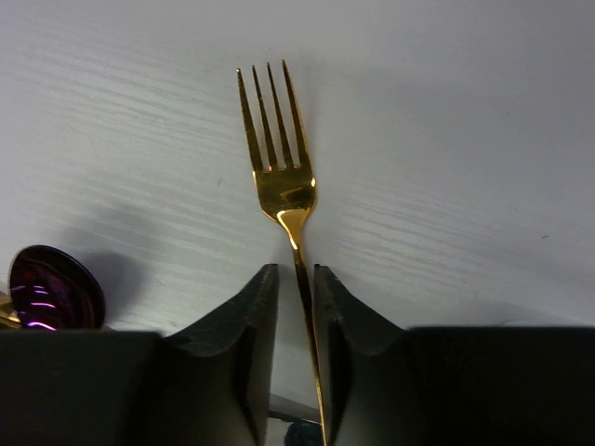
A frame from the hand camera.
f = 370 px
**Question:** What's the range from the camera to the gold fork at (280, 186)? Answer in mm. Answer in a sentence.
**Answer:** That's 146 mm.

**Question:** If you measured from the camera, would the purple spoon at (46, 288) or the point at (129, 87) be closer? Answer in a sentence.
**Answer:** Pretty sure it's the purple spoon at (46, 288).

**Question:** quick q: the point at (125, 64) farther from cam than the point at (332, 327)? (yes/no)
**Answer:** Yes.

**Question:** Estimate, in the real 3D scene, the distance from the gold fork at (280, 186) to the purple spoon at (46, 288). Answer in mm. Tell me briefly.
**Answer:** Approximately 90 mm.

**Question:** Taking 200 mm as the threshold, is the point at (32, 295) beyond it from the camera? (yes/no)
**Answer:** No.

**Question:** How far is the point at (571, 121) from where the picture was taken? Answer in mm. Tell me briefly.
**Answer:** 143 mm, roughly.

